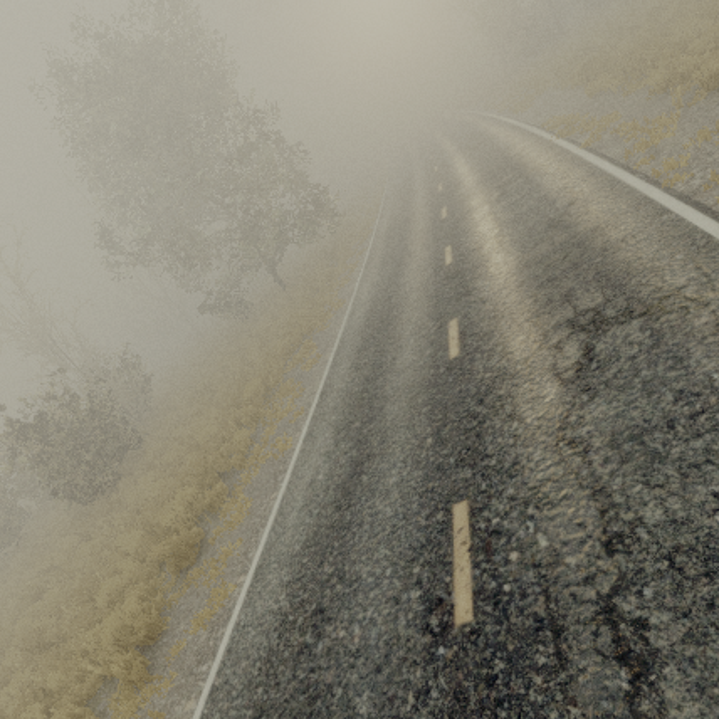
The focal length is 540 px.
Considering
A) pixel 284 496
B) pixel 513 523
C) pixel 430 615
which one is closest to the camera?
pixel 430 615

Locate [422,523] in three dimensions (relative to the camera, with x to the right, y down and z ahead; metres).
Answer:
(0.69, 1.81, 5.72)

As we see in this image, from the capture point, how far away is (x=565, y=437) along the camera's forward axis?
5.41m

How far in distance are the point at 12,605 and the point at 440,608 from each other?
16586mm

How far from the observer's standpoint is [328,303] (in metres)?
20.5

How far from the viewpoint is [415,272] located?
1457 cm

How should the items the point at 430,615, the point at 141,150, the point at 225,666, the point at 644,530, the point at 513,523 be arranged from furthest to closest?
1. the point at 141,150
2. the point at 225,666
3. the point at 513,523
4. the point at 430,615
5. the point at 644,530

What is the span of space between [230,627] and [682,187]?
935 centimetres

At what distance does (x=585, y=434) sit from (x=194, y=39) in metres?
26.8

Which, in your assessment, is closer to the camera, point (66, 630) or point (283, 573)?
point (283, 573)

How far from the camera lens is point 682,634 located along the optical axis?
319 cm

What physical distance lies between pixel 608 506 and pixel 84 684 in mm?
8589

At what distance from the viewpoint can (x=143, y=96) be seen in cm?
2369

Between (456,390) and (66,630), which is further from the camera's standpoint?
(66,630)

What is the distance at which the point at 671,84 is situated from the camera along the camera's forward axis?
13485 millimetres

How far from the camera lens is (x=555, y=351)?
688cm

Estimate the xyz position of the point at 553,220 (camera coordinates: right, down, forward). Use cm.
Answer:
(372, -259, 1092)

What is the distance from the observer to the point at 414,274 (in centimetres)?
1455

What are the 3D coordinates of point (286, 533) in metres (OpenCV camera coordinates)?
(-1.10, 2.62, 7.74)

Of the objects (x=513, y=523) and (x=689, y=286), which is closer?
(x=513, y=523)

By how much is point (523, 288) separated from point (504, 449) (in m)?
4.06

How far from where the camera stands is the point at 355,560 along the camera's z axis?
5.97 metres
